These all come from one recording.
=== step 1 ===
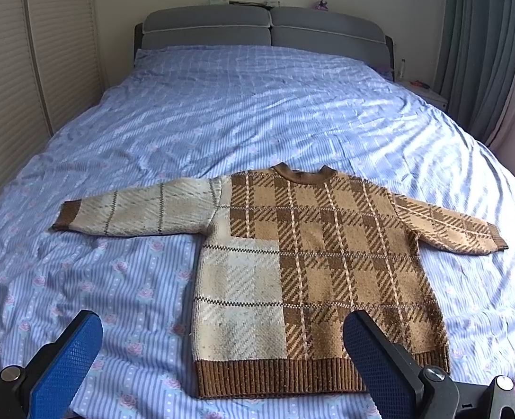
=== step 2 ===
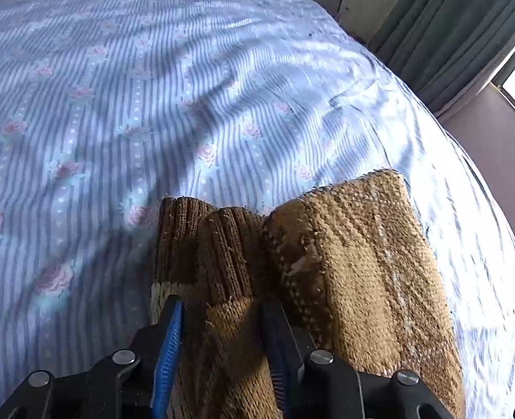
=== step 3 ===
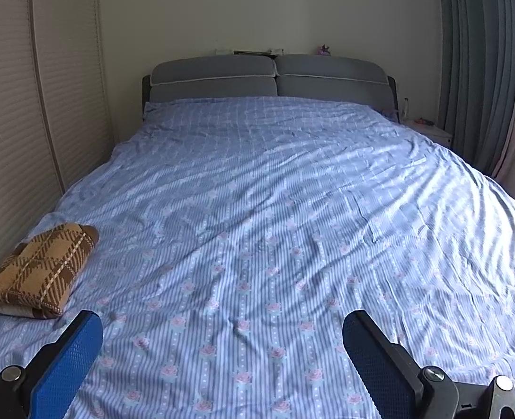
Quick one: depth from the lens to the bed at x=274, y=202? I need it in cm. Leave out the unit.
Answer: 73.8
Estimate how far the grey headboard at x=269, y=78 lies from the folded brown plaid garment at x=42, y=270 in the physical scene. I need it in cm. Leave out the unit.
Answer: 187.1
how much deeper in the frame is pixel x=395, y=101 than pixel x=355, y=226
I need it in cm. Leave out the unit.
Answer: 130.4
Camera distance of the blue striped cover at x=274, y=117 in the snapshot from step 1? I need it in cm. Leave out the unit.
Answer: 85.0
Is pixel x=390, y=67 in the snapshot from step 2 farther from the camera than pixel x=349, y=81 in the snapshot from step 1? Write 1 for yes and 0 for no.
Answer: 1
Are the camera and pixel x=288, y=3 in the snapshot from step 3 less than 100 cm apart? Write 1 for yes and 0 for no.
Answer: 0
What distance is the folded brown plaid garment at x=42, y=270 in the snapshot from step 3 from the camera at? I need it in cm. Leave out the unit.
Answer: 42.0
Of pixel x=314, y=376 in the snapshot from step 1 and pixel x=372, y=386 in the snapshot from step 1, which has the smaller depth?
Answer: pixel x=372, y=386 in the snapshot from step 1
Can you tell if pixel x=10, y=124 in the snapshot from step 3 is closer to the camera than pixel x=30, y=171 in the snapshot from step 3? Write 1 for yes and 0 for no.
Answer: 1
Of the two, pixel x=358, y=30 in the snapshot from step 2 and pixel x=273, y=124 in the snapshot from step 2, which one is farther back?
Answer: pixel x=358, y=30 in the snapshot from step 2
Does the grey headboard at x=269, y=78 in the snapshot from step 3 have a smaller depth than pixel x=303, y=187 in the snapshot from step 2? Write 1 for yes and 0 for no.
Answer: 0
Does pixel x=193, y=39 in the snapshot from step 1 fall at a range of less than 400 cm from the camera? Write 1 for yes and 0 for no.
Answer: 1
